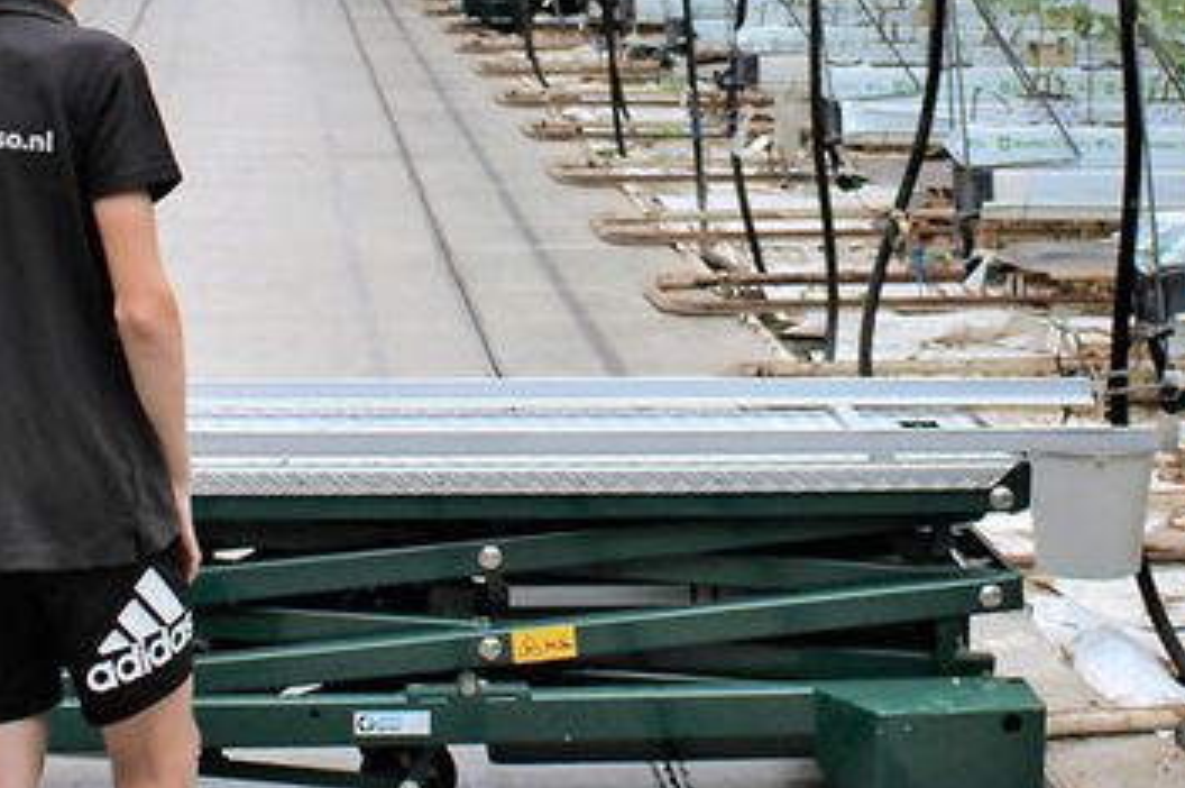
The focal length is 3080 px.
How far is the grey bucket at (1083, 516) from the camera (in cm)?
450.4
